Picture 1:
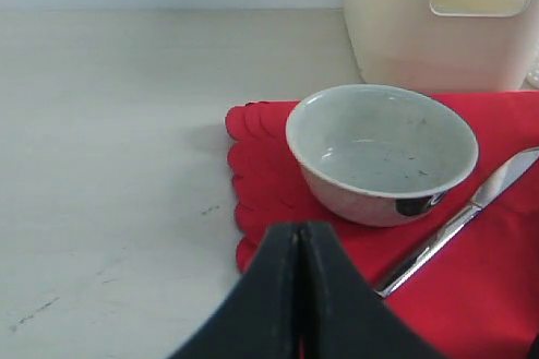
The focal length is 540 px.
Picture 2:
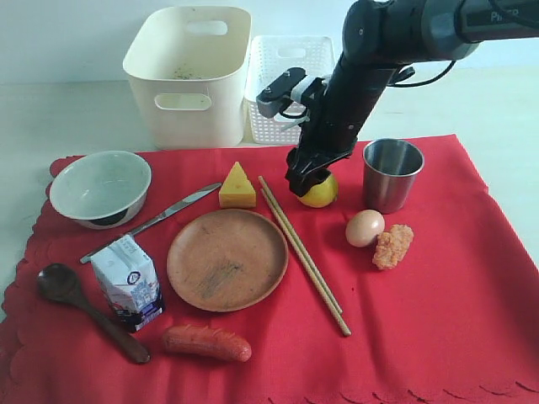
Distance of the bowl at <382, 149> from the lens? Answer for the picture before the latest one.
40.5 cm
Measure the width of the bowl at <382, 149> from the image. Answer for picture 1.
11.2 cm
